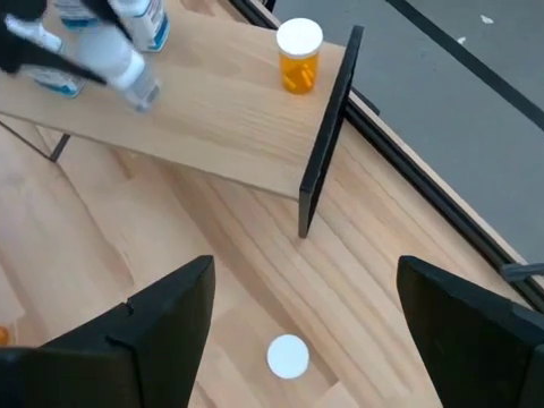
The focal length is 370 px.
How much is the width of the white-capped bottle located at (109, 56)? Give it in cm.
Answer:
3.4cm
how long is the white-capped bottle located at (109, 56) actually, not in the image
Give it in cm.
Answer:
8.5cm
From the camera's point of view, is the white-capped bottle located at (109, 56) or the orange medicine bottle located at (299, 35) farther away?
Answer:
The orange medicine bottle
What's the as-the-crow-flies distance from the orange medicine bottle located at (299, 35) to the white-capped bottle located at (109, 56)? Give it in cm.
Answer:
17.3cm
